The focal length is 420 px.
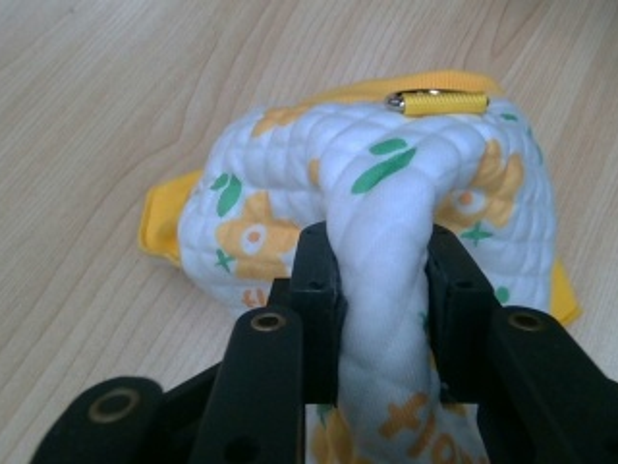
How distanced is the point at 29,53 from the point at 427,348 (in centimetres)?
25.2

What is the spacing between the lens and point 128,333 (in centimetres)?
18.4

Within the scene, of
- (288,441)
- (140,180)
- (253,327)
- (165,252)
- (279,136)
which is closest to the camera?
(288,441)

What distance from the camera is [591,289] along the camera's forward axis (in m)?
0.178

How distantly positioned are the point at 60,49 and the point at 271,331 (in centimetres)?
22.9

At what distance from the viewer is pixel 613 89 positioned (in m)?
0.202

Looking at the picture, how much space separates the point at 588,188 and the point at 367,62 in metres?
0.123

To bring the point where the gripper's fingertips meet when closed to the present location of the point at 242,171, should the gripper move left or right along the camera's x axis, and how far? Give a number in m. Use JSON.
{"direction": "left", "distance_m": 0.035}

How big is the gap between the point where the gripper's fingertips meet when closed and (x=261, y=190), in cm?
3.6

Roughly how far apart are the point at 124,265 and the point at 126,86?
3.68 inches

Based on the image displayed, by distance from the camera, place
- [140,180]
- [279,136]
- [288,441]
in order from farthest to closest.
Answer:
1. [140,180]
2. [279,136]
3. [288,441]

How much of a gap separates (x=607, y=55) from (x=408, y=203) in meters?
0.203

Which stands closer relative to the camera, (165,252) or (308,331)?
(308,331)

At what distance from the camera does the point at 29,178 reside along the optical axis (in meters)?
0.206

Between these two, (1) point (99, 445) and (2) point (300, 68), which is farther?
(2) point (300, 68)

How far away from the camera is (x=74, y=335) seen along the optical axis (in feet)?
0.608

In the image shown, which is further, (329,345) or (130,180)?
(130,180)

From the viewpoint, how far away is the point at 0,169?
209 millimetres

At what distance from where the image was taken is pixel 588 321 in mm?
174

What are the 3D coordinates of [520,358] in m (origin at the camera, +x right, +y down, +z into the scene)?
(0.031, 0.019, 0.060)

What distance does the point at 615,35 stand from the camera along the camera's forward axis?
21.0cm

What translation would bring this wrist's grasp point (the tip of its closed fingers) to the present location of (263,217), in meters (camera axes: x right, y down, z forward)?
(-0.028, -0.012, 0.008)

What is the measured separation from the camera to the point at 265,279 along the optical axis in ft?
0.404

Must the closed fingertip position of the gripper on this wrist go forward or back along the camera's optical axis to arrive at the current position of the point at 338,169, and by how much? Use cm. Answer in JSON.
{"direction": "back", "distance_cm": 2.0}

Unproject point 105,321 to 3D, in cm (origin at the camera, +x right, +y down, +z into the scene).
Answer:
(-8.8, 3.9, 18.6)

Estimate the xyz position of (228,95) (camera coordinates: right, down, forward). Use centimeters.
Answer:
(-4.0, -6.8, 21.3)
